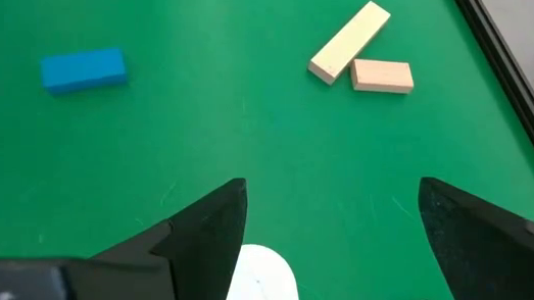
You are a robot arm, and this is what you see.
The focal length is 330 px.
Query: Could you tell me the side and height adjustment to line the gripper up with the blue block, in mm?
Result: Left by 187 millimeters, then up by 13 millimeters
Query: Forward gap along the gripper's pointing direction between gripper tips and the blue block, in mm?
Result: Roughly 174 millimeters
